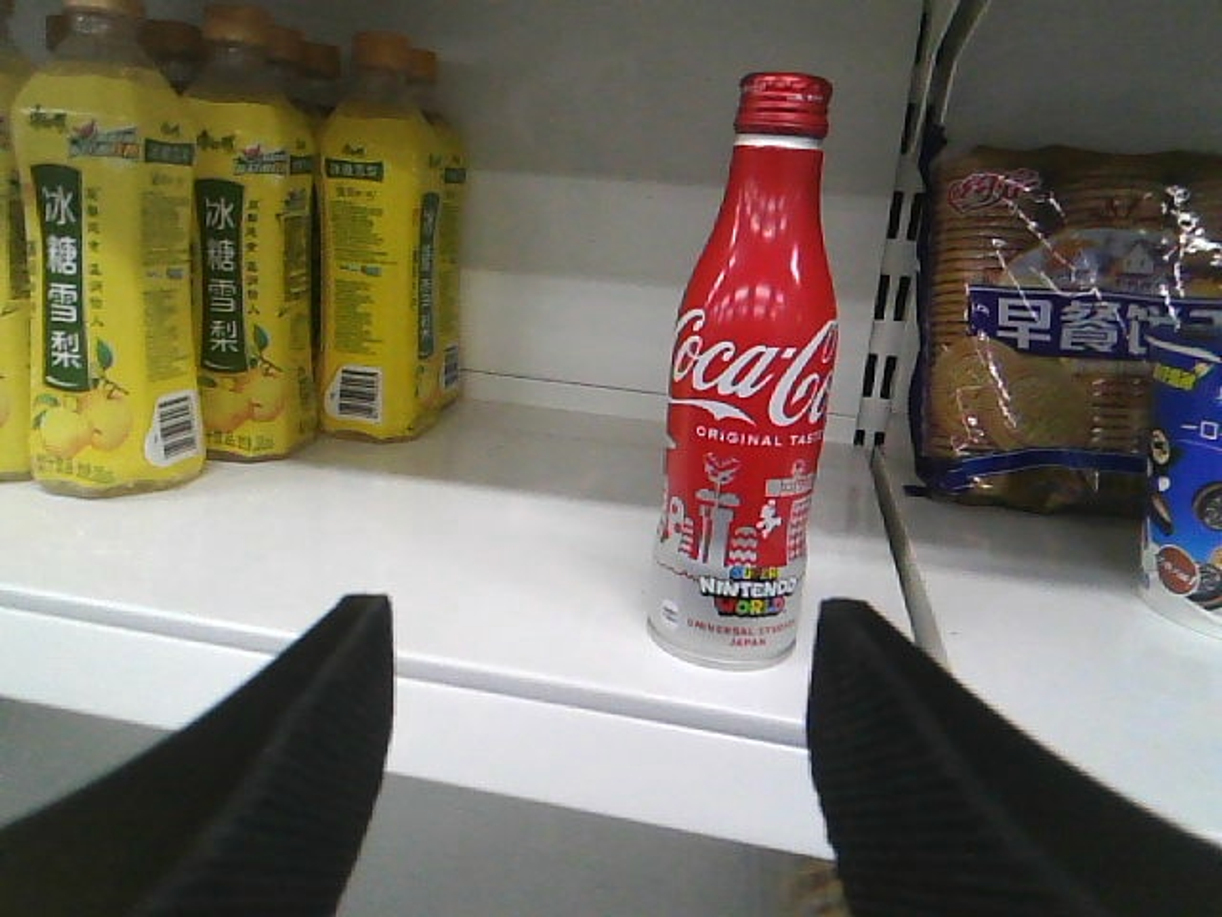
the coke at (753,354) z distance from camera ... 27.8 cm
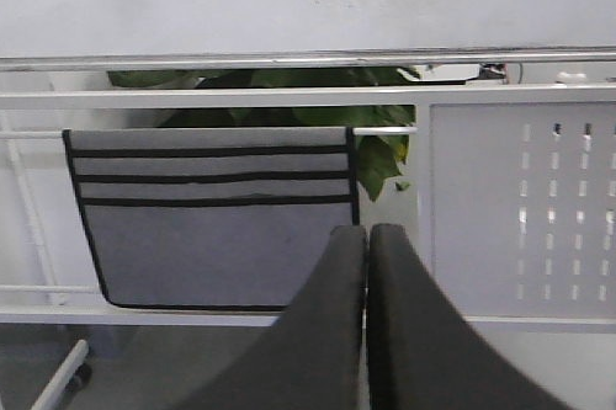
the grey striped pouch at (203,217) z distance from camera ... 88.0 cm
